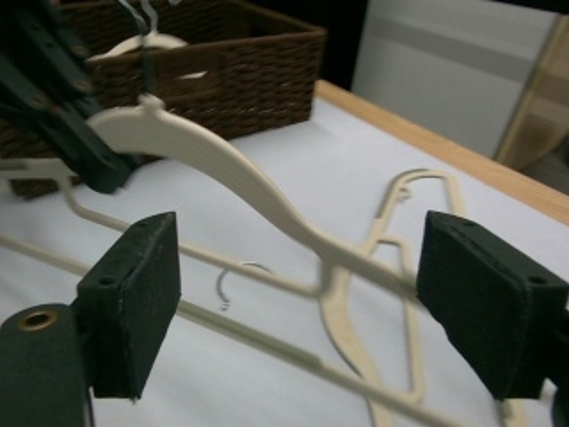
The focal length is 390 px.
(1) Check which of the point at x=525, y=20 and the point at x=96, y=20 is farther from the camera.
Solution: That's the point at x=525, y=20.
(2) distance camera the point at x=169, y=68
No need to be exact.
Solution: Its depth is about 0.39 m.
(3) Let me know the depth of the point at x=523, y=388. No need to be exact.
Solution: 0.07 m, roughly.
(4) Who's closer to the camera, the point at x=141, y=315 or the point at x=226, y=386?
Solution: The point at x=141, y=315 is nearer.
(5) The point at x=525, y=20 is how far from the point at x=169, y=68? No need to be exact.
Solution: Straight line: 1.30 m.
(6) Is the point at x=208, y=91 less than 0.6 m away from where the picture was taken?
Solution: yes
(7) Roughly how far is the point at x=208, y=91 from the point at x=141, y=315 in the actual scene? No need to be exact.
Solution: It's about 0.39 m.
